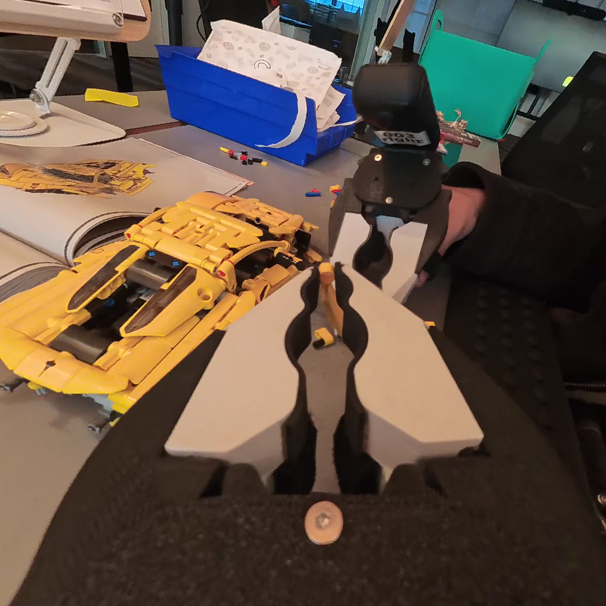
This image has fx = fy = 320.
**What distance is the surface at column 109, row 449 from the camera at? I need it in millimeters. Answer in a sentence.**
The surface at column 109, row 449 is at a depth of 68 millimetres.

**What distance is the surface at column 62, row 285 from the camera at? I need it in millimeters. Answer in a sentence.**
The surface at column 62, row 285 is at a depth of 192 millimetres.

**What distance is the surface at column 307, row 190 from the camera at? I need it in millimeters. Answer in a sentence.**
The surface at column 307, row 190 is at a depth of 471 millimetres.

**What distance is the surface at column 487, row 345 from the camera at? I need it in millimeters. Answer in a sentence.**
The surface at column 487, row 345 is at a depth of 256 millimetres.

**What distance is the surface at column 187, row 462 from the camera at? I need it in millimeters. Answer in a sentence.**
The surface at column 187, row 462 is at a depth of 65 millimetres.

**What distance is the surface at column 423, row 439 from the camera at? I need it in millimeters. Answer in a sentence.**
The surface at column 423, row 439 is at a depth of 64 millimetres.

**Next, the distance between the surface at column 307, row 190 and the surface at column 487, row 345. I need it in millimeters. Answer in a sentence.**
The straight-line distance between the surface at column 307, row 190 and the surface at column 487, row 345 is 328 millimetres.

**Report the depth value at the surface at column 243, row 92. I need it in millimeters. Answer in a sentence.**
Measured from the camera, the surface at column 243, row 92 is 498 millimetres away.

